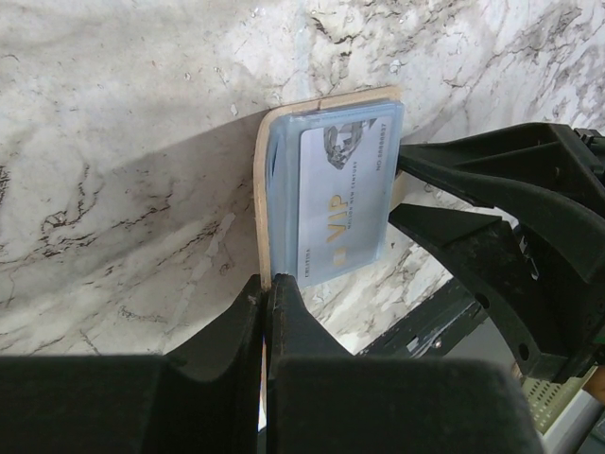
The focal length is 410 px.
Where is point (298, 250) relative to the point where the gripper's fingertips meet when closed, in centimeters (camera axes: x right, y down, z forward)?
(1.0, -0.9, 5.8)

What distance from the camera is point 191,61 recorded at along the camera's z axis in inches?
5.68

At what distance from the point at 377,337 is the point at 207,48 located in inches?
10.39

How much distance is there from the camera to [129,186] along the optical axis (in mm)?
148

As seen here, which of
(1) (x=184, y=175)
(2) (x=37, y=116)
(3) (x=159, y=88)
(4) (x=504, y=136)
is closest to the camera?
(2) (x=37, y=116)

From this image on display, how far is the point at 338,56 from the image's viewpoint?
0.617 feet

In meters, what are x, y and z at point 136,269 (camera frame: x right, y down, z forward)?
(-0.067, 0.017, 0.164)

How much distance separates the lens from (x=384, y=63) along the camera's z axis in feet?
0.69

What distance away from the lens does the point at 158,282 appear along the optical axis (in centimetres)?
17.3

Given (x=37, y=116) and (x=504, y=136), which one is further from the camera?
(x=504, y=136)

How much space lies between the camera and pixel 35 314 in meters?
0.14

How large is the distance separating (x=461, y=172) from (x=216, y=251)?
0.12 metres

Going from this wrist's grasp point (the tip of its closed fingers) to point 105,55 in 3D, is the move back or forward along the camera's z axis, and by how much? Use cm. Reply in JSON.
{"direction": "back", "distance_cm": 2.3}

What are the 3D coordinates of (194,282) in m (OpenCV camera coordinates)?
(-0.050, 0.025, 0.187)

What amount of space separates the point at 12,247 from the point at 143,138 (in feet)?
0.18

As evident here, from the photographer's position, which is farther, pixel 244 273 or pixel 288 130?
pixel 244 273

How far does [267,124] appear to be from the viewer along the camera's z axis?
174mm

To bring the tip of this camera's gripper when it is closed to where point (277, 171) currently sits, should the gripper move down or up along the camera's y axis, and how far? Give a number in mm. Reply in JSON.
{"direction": "up", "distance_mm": 45}

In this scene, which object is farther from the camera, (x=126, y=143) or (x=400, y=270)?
(x=400, y=270)

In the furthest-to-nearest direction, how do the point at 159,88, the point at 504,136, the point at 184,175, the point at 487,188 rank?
the point at 504,136 → the point at 487,188 → the point at 184,175 → the point at 159,88

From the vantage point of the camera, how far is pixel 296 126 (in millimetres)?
176

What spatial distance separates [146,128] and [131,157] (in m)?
0.01

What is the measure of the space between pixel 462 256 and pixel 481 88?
0.427 ft

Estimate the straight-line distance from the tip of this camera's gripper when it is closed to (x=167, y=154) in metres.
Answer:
0.06

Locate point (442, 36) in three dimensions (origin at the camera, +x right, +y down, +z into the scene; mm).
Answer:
(78, -107, 232)

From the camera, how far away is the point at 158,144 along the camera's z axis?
0.487 ft

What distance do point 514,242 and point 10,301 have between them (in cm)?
24.1
